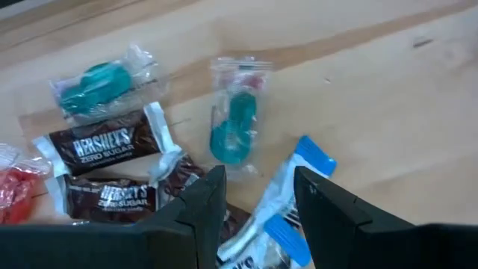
- lateral correction for the red sweet at [19, 180]: left
- Vertical direction from the gripper's centerline to the red sweet at [19, 180] in wrist view: down
